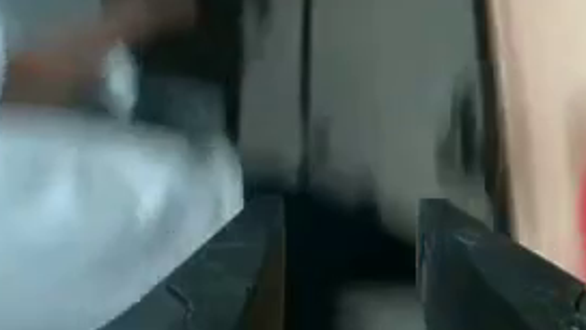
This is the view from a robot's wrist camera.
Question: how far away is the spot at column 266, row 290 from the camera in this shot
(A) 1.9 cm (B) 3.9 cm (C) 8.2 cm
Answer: C

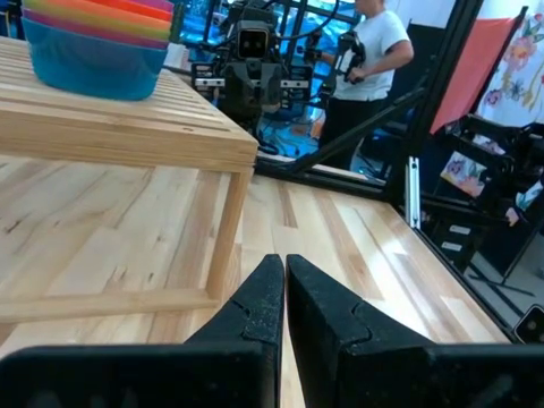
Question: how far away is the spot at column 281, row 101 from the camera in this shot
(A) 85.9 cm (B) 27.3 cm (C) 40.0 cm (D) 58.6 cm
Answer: D

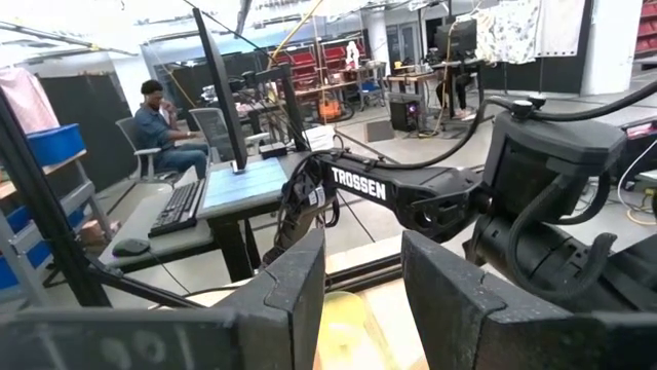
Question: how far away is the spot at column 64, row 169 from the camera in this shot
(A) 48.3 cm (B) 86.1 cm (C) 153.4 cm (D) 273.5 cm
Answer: D

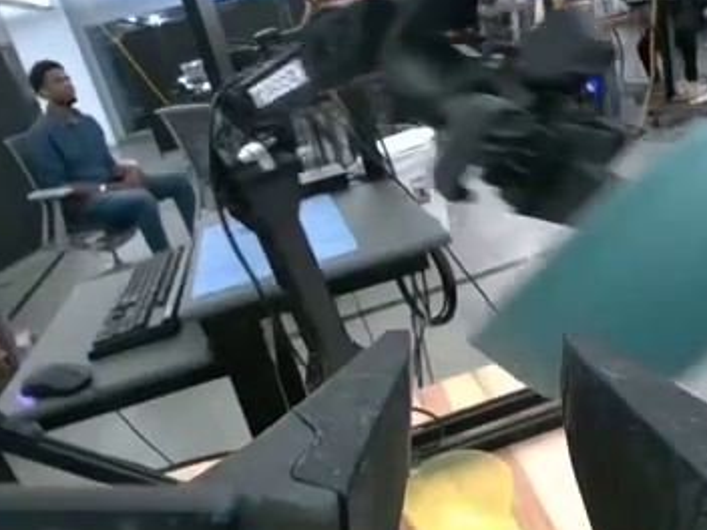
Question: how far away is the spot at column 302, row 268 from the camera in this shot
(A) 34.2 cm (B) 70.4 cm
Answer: B

